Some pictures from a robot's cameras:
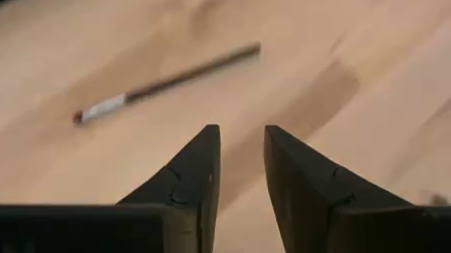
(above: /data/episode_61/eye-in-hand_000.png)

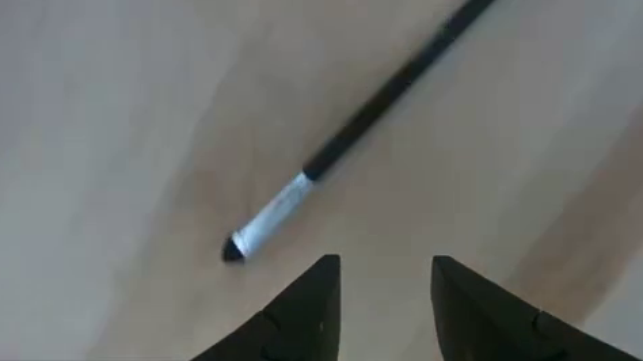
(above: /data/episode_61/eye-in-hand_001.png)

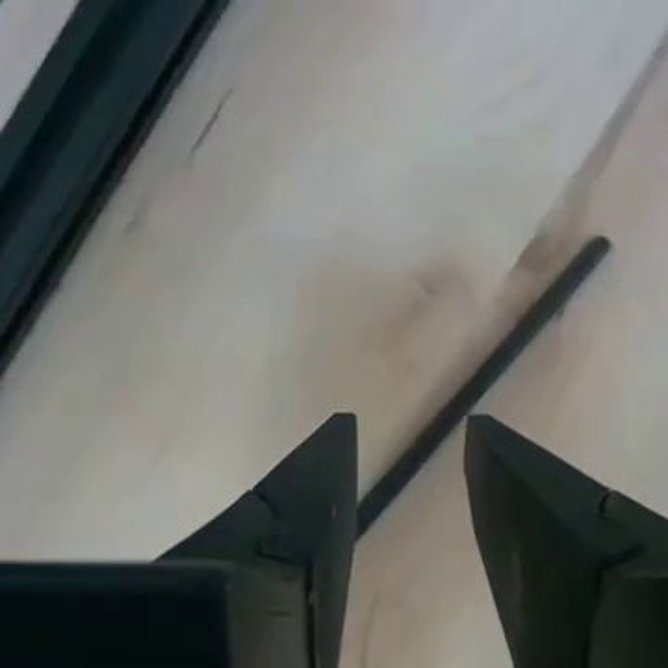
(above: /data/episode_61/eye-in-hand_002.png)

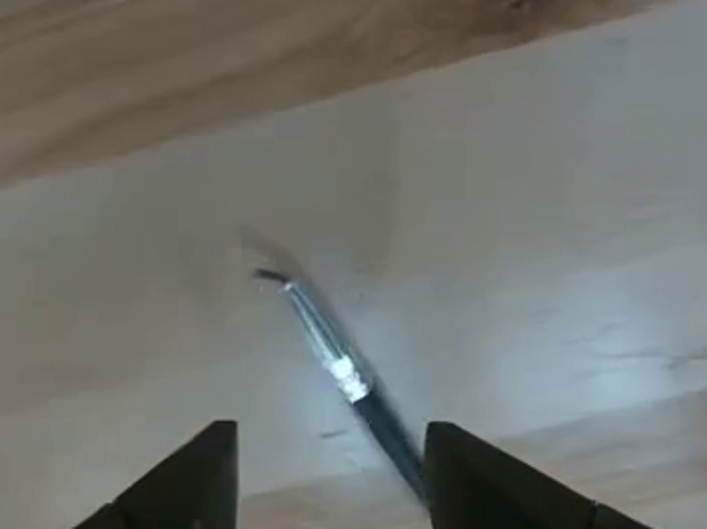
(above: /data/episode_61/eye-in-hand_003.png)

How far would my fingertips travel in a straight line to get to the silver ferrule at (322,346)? 0.023 metres.
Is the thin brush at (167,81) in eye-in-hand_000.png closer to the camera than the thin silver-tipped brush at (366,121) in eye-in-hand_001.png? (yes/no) No.
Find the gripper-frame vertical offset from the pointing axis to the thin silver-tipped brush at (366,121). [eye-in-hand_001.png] 0.034 metres up.
